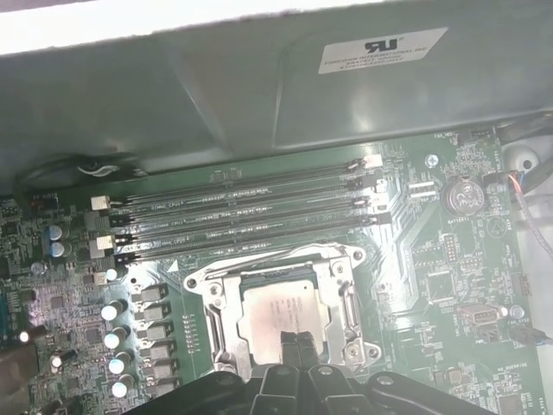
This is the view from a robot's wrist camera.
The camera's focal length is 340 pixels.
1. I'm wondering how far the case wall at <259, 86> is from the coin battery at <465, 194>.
Somewhere around 14.7 centimetres.
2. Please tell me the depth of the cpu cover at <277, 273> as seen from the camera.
About 18.7 centimetres from the camera.
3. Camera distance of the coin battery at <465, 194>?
Depth: 19.2 centimetres.
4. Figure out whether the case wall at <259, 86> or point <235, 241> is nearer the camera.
The nearer one is the case wall at <259, 86>.
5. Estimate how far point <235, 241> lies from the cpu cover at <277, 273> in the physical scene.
About 2.9 centimetres, straight-line.
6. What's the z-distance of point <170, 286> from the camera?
Roughly 18.9 centimetres from the viewpoint.
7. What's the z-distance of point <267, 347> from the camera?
It's about 18.4 centimetres away.
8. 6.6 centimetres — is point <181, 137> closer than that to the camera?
No
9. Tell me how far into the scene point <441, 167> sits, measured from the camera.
The camera is 19.9 centimetres from point <441, 167>.
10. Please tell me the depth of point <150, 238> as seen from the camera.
About 18.7 centimetres from the camera.
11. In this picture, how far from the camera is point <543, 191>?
Depth: 21.7 centimetres.
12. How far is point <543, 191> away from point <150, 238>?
Roughly 24.4 centimetres.
